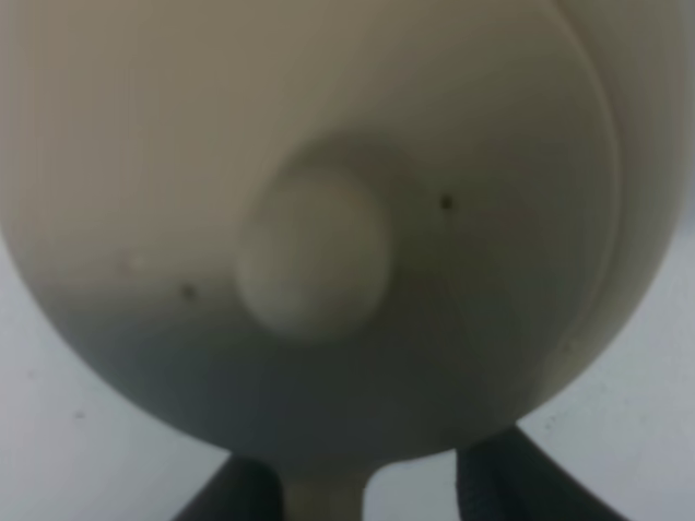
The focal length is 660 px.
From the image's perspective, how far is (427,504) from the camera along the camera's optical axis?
0.19 m

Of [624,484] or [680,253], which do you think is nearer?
[680,253]

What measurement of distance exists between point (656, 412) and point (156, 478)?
0.452ft

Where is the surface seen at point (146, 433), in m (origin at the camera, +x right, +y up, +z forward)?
(-0.055, -0.048, 0.185)

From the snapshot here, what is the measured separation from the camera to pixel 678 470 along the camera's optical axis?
18.0 cm

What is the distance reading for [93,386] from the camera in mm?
177

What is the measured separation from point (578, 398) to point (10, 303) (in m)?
0.14

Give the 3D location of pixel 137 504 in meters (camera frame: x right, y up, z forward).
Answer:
(-0.063, -0.072, 0.200)

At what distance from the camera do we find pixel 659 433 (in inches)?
6.85

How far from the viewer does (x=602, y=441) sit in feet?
0.58

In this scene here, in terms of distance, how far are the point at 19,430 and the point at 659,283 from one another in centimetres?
17.2

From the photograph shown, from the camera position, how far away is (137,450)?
18.9cm

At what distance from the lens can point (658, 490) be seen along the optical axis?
184mm

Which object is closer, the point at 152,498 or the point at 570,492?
the point at 570,492

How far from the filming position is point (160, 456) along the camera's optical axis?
0.620 feet

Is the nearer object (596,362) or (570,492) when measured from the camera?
(570,492)

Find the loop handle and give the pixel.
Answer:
(322, 500)

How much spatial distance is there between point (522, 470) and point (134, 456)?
13.2 centimetres
